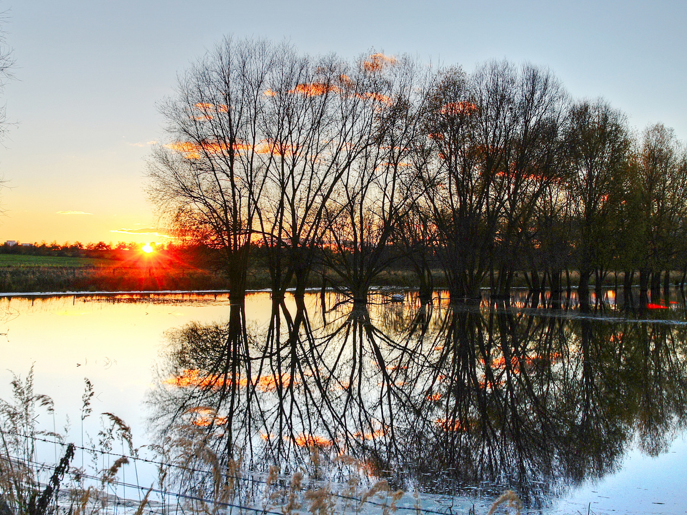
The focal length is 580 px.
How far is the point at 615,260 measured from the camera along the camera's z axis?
41.5m

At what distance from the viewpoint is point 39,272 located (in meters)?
44.0

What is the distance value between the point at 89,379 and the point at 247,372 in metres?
2.97

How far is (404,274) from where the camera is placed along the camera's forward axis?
2347 inches

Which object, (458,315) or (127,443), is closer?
(127,443)

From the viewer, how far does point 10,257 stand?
75.4 meters

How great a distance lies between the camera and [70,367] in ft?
39.8

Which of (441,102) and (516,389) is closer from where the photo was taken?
(516,389)

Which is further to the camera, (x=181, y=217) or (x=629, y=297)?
(x=629, y=297)

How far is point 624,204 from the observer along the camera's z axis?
40796 millimetres

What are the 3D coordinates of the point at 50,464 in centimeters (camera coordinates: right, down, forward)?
(-309, 219, 613)

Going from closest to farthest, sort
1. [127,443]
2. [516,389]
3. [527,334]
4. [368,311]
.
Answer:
[127,443] → [516,389] → [527,334] → [368,311]

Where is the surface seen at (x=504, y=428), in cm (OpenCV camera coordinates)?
(225, 238, 795)

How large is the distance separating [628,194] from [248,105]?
2712 centimetres

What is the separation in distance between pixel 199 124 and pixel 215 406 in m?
27.6

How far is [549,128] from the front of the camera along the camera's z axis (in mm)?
32896

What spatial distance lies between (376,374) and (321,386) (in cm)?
169

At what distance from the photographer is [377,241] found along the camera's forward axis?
34914mm

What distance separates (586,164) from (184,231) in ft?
89.9

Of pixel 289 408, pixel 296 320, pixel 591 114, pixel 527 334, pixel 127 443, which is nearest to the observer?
pixel 127 443

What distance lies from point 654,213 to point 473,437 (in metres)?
48.1

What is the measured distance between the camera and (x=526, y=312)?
2804 centimetres

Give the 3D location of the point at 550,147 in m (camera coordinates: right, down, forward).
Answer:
(11.96, -6.35, 33.01)
